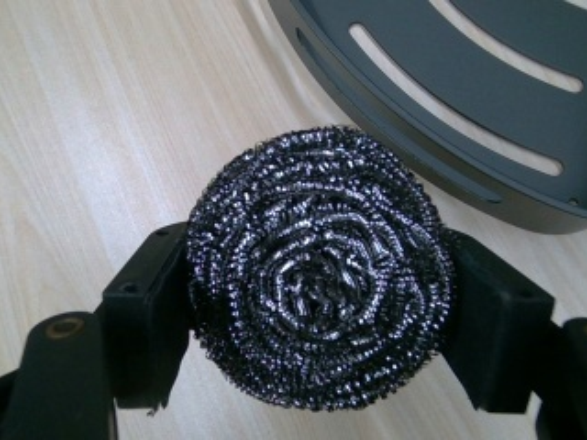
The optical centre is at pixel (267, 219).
Relative to the camera, where is the round steel-wool scourer? Axes are x right, y up, z forward; units are cm. [0.8, -0.7, 6.2]
